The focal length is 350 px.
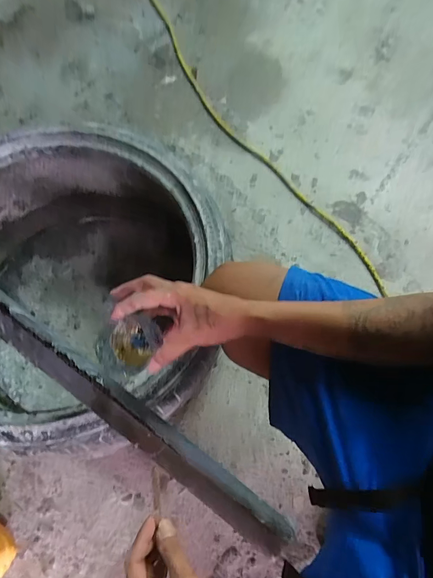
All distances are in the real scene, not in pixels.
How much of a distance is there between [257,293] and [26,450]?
0.41 metres

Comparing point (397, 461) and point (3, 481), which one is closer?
point (397, 461)

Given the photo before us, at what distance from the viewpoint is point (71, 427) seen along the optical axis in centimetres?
48.0

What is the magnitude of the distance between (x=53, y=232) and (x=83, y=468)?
581mm

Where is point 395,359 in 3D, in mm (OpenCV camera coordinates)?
(195, 81, 380)

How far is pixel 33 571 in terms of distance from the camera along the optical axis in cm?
56.9

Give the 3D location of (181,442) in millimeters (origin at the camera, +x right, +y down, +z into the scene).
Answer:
(-45, 196, 409)

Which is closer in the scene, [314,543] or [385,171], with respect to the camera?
[314,543]

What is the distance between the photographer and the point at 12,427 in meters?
0.48

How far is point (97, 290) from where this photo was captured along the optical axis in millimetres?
853

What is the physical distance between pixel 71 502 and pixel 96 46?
1.29m

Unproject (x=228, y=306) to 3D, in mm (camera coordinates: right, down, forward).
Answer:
(13, 25, 390)

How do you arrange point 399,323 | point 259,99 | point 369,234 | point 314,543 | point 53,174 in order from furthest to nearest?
point 259,99 → point 369,234 → point 53,174 → point 314,543 → point 399,323

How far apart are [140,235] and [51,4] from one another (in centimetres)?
82.2

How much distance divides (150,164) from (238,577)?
800mm

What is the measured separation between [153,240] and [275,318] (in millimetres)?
667

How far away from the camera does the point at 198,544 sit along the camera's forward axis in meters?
0.60

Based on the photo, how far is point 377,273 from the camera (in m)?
0.88

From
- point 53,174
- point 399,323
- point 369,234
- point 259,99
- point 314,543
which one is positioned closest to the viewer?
point 399,323

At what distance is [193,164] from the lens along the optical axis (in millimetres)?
1013

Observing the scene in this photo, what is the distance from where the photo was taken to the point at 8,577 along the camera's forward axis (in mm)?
561

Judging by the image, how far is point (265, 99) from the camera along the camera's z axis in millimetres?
1069

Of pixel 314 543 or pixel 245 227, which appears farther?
pixel 245 227
